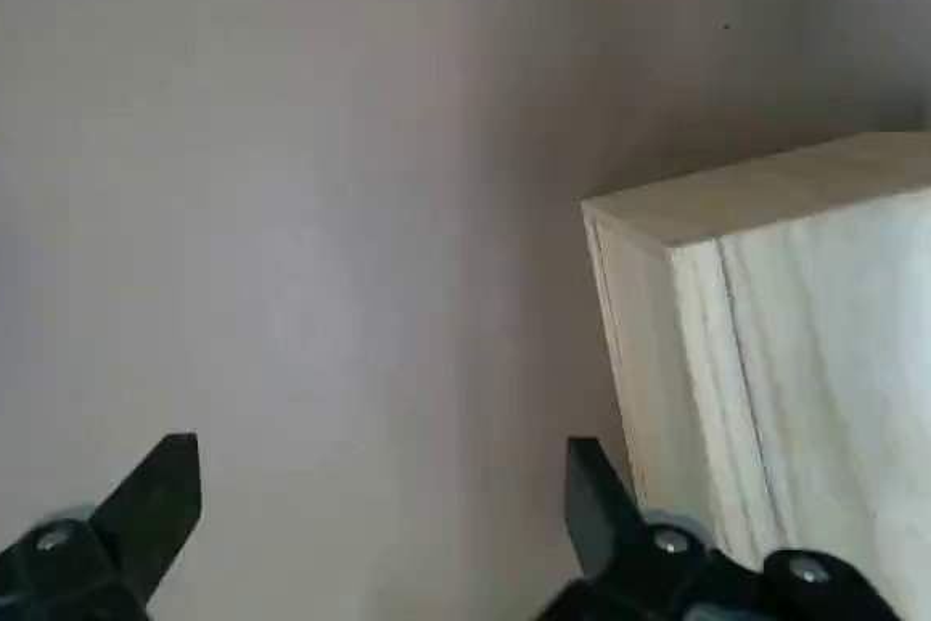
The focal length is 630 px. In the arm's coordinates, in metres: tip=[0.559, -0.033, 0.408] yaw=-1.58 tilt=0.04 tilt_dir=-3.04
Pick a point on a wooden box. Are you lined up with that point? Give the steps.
Wooden box: at (764, 283)
Spot straight below the gripper: (415, 225)
Gap right in the picture: about 0.201 m
Gap up in the picture: about -0.004 m
Picture right, in the arm's axes = (cos(yaw), sin(yaw)) = (cos(-1.58), sin(-1.58)) = (-0.009, -1.000)
Picture up, in the arm's axes = (-sin(yaw), cos(yaw)) = (1.000, -0.009)
Move = gap right * picture right + gap up * picture up = 0.201 * (-0.009, -1.000) + (-0.004) * (1.000, -0.009) = (-0.006, -0.201) m
Goal = tip + move = (0.559, -0.033) + (-0.006, -0.201) = (0.553, -0.234) m
Length of the move = sqrt((-0.006)^2 + (-0.201)^2) = 0.201 m
Lined up (within 0.02 m)? 0.201 >= 0.02, so no
